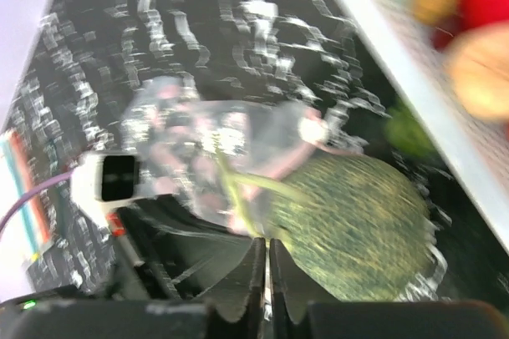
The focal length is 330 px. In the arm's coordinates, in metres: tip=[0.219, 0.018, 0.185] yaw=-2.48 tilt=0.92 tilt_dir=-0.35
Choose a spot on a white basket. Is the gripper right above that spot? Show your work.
White basket: pixel (495, 173)
Going straight down, the gripper lands at: (328, 223)
Error right in the picture ~ 0.083 m
Error up in the picture ~ 0.032 m
Picture right, in the arm's axes = (cos(yaw), sin(yaw)) = (cos(-2.48), sin(-2.48)) = (-0.789, -0.614)
Picture up, in the arm's axes = (-sin(yaw), cos(yaw)) = (0.614, -0.789)
Move = error right * picture right + error up * picture up = 0.083 * (-0.789, -0.614) + 0.032 * (0.614, -0.789) = (-0.046, -0.076) m
Goal = tip + move = (0.219, 0.018) + (-0.046, -0.076) = (0.173, -0.058) m
Length of the move = sqrt((-0.046)**2 + (-0.076)**2) = 0.089 m
Lined up (within 0.02 m)? 0.089 >= 0.02, so no
